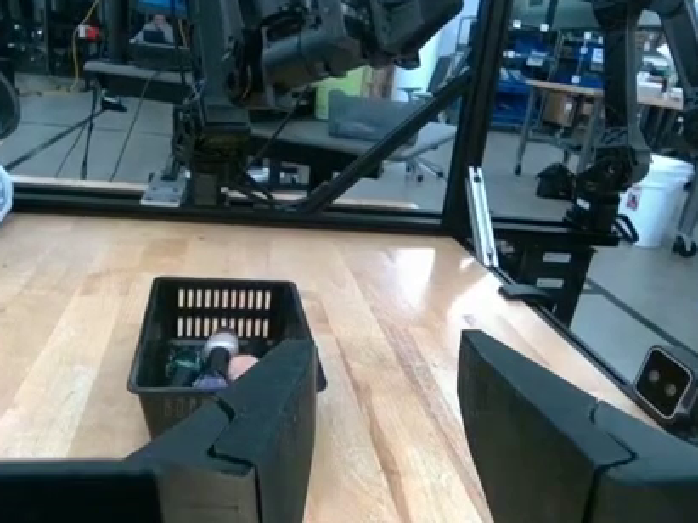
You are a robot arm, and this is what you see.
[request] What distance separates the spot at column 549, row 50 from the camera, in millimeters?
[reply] 4482mm or so.
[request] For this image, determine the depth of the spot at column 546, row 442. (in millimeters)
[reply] It's roughly 72mm from the lens.
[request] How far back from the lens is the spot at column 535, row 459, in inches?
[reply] Somewhere near 2.9in.
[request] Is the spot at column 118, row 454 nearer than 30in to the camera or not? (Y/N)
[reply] Y
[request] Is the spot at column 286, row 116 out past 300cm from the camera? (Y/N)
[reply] N
